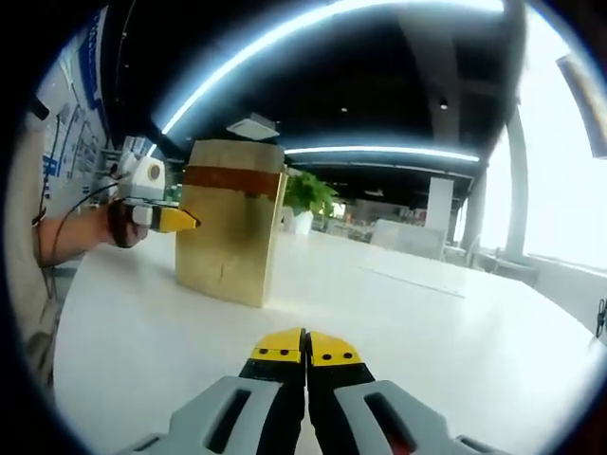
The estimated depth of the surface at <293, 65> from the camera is 207 centimeters.
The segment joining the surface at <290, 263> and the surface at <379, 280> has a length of 20 centimeters.
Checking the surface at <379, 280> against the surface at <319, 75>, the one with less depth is the surface at <379, 280>.
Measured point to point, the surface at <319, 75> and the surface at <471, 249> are 310 centimeters apart.
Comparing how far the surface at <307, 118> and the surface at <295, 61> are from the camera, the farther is the surface at <307, 118>.
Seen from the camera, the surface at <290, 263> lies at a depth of 45 centimeters.
